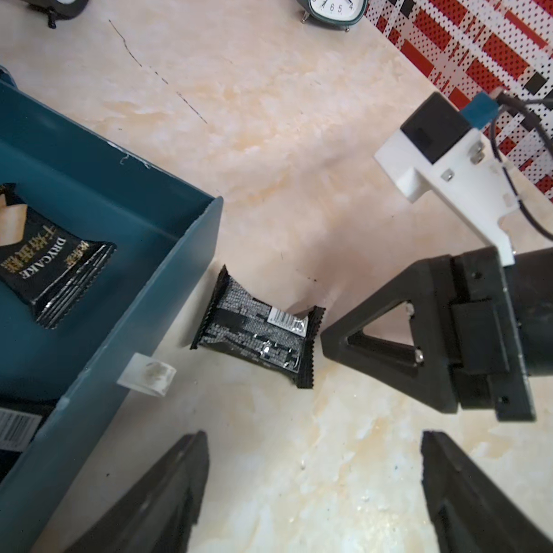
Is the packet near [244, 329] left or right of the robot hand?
Left
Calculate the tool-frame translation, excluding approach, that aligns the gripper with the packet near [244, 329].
Left by 42 millimetres / down by 29 millimetres
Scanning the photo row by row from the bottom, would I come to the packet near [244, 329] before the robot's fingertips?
No
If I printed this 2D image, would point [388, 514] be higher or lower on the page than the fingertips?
Lower
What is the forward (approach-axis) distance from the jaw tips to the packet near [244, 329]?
96 millimetres
